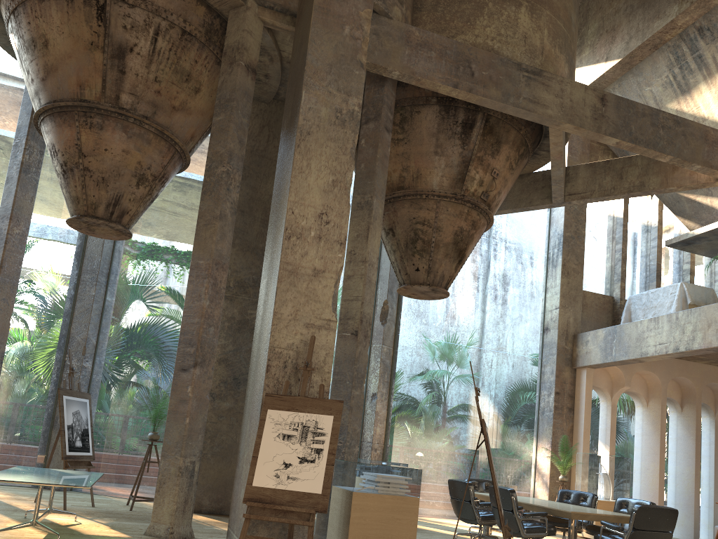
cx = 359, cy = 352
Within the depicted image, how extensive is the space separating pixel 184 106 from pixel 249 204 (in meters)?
1.80

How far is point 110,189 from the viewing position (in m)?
7.79

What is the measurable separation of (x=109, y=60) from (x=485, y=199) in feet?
17.4

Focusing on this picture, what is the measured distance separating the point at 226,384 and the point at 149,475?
29.5m

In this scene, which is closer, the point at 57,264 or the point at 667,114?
the point at 667,114

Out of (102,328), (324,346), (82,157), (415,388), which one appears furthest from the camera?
(415,388)

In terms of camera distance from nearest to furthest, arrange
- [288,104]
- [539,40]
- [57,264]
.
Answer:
[288,104], [539,40], [57,264]

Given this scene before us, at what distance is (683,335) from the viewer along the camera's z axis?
10.3 metres

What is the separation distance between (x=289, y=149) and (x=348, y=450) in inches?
134

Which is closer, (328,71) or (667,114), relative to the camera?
(328,71)

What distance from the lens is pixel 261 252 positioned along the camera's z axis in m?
9.37

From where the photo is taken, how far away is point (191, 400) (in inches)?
266

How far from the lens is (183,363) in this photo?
690cm

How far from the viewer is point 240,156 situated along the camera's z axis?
24.3ft

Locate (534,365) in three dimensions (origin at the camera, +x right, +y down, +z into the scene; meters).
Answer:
(15.60, 1.10, 54.72)

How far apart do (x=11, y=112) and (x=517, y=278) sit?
42.1 meters

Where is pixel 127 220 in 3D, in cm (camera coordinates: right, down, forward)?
(-305, -174, 811)

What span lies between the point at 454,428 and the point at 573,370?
3499cm

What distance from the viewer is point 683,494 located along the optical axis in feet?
44.1

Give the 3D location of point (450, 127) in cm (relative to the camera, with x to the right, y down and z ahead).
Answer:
(128, -315, 863)

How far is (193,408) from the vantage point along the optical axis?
22.3 feet

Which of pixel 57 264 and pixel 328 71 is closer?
pixel 328 71

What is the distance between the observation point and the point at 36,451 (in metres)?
31.5
